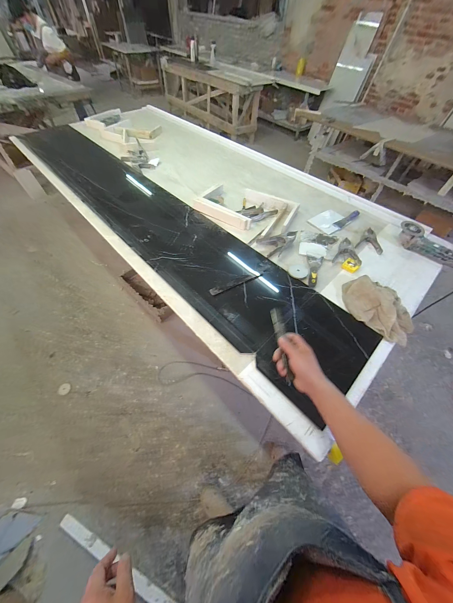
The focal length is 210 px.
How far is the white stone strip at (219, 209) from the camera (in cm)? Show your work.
Opposite edges: (211, 187), (246, 230)
Real span ≈ 27.6 cm
Apparent span = √((246 - 211)² + (230 - 187)²) = 55 px
Depth = focal length × real span / apparent span = 210 × 27.6 / 55 = 105.4 cm
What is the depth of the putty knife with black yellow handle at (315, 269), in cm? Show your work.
Opposite edges: (315, 256), (311, 288)
Real span ≈ 13.0 cm
Apparent span = √((315 - 311)² + (288 - 256)²) = 32 px
Depth = focal length × real span / apparent span = 210 × 13.0 / 32 = 85.3 cm
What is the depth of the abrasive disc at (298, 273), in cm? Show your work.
Opposite edges: (287, 272), (308, 272)
Real span ≈ 8.5 cm
Apparent span = 308 - 287 = 21 px
Depth = focal length × real span / apparent span = 210 × 8.5 / 21 = 85.0 cm
